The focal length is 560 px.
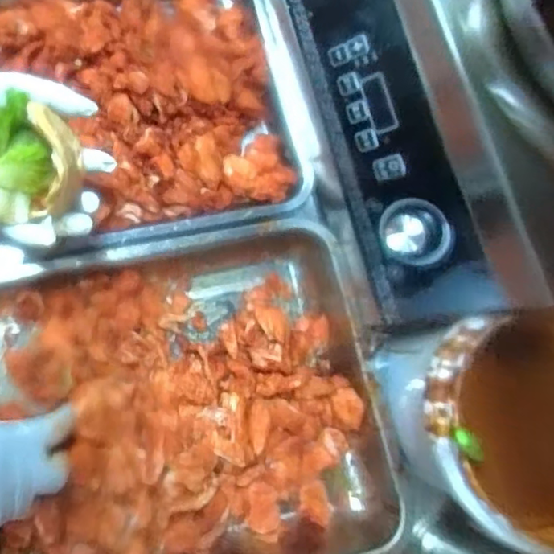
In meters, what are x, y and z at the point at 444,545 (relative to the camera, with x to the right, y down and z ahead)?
(0.141, 0.241, 0.664)

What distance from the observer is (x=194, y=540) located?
0.533m

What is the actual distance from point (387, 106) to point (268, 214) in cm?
15.2

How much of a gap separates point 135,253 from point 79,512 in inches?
8.67

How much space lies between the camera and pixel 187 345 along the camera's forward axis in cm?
58.7

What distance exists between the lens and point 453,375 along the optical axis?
0.526 m

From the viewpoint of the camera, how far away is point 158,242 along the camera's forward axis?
535 millimetres

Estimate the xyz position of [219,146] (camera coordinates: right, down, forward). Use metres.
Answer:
(-0.060, -0.139, 0.595)

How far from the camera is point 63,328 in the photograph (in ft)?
1.742

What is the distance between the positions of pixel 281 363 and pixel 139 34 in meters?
0.359

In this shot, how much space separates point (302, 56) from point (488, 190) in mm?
231

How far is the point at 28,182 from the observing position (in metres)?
0.376

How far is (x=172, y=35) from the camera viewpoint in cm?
57.4

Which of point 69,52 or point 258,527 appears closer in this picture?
point 69,52

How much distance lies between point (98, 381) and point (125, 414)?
0.126ft

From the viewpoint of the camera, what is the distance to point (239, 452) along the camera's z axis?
0.552 metres

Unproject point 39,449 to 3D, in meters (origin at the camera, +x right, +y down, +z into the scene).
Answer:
(-0.184, 0.133, 0.441)

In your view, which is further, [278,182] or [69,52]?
[278,182]

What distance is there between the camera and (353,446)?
642mm

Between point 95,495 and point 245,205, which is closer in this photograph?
point 95,495

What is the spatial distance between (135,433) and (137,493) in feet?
0.155
